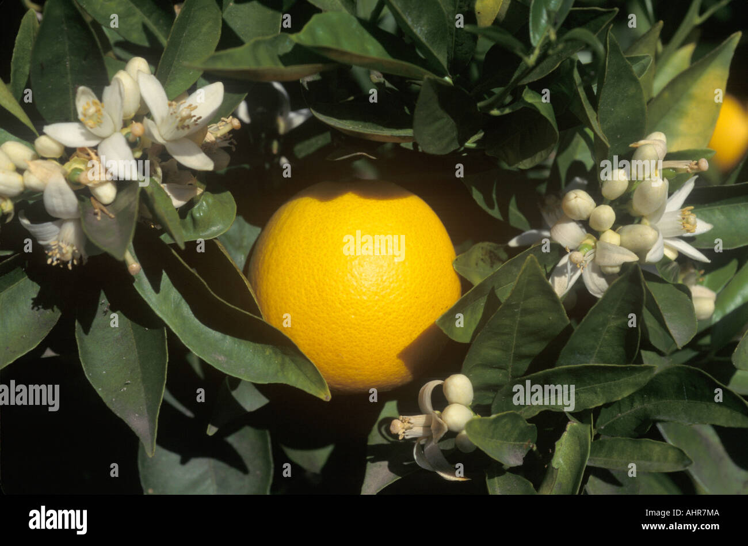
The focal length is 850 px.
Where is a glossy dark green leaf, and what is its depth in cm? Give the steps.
Location: (218, 323)
Edges: (133, 251), (328, 398)
Size in pixels = √((328 - 133)² + (398 - 251)²) = 244 px
True size ≈ 8.3 cm
Distance = focal length · true size / size in pixels = 850 · 8.3 / 244 = 28.9 cm
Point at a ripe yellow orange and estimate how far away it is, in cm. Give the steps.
Location: (357, 281)
Edges: (303, 191), (413, 376)
Size in pixels = √((413 - 303)² + (376 - 191)²) = 215 px
True size ≈ 7.7 cm
Distance = focal length · true size / size in pixels = 850 · 7.7 / 215 = 30.4 cm
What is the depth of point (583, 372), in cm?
28.3
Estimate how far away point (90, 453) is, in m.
0.360
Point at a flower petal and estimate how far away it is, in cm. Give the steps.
Location: (72, 134)
Edges: (44, 128), (100, 141)
Size in pixels = √((100 - 44)² + (141 - 128)²) = 57 px
True size ≈ 1.8 cm
Distance = focal length · true size / size in pixels = 850 · 1.8 / 57 = 26.8 cm
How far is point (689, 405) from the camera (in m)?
0.295
